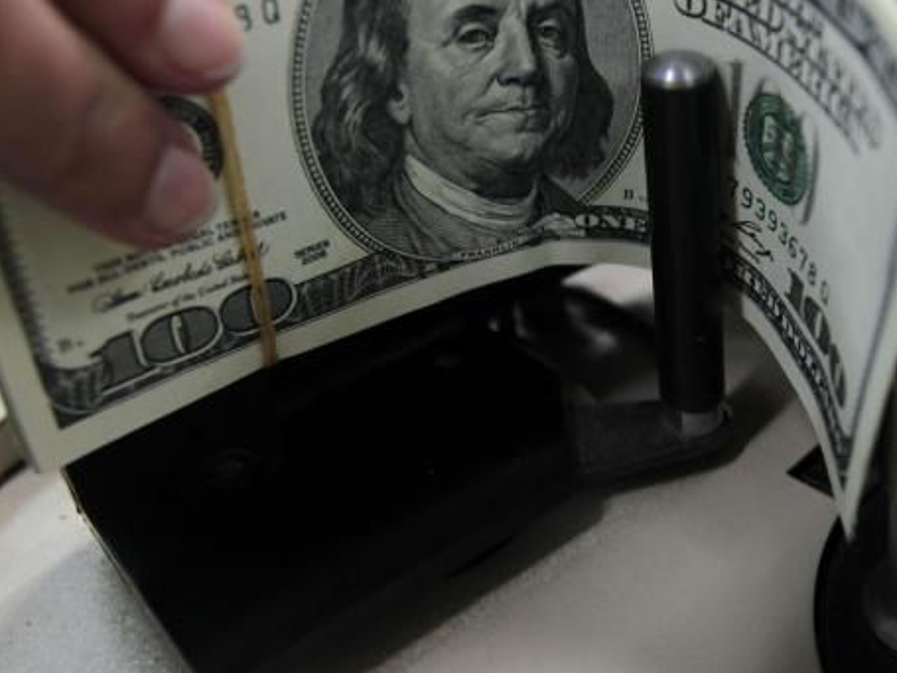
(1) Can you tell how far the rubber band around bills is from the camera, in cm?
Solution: 23.4
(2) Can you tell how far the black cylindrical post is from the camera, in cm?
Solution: 24.4
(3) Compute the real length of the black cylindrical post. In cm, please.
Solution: 5.3
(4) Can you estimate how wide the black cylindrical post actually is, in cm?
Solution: 0.9
